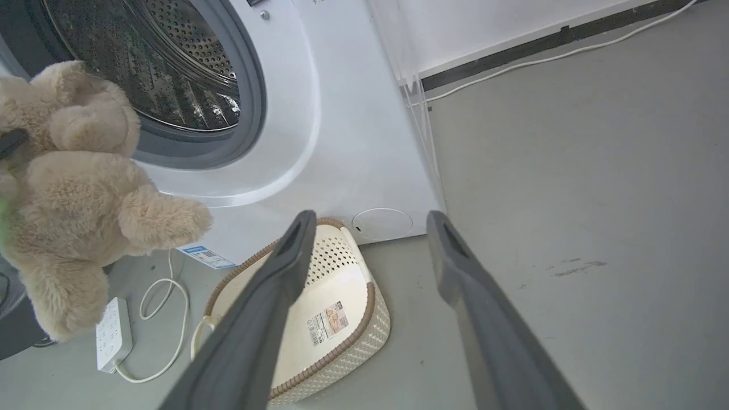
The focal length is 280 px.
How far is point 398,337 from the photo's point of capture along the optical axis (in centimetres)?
54.4

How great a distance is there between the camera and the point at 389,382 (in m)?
0.502

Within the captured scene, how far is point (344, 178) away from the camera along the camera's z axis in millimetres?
453

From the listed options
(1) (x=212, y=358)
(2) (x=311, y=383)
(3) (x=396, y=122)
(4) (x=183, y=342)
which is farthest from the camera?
(4) (x=183, y=342)

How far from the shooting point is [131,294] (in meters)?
0.960

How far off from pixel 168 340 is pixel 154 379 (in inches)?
3.92

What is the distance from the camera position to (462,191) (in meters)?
0.655

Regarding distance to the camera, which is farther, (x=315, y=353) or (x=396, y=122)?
(x=315, y=353)

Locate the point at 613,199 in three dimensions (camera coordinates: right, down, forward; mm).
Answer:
(472, -44, 507)

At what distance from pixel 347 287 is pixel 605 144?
0.625 meters

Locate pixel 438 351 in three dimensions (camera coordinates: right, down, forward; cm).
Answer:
(13.8, 23.1, 49.7)

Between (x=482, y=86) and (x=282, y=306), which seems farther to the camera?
(x=482, y=86)

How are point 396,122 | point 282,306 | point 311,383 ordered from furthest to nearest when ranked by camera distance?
1. point 311,383
2. point 396,122
3. point 282,306

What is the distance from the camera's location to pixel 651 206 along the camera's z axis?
473mm

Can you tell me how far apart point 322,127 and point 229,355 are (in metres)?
0.351

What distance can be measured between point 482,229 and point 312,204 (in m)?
0.355

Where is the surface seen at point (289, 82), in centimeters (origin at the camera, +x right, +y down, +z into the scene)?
(-9.0, -17.7, 35.1)

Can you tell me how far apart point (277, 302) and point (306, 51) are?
323mm

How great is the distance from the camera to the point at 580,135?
0.596 m

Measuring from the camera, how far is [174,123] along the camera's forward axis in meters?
0.530

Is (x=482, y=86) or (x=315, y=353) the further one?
(x=482, y=86)

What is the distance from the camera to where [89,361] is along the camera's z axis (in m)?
0.859

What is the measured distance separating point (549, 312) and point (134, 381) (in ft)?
3.269
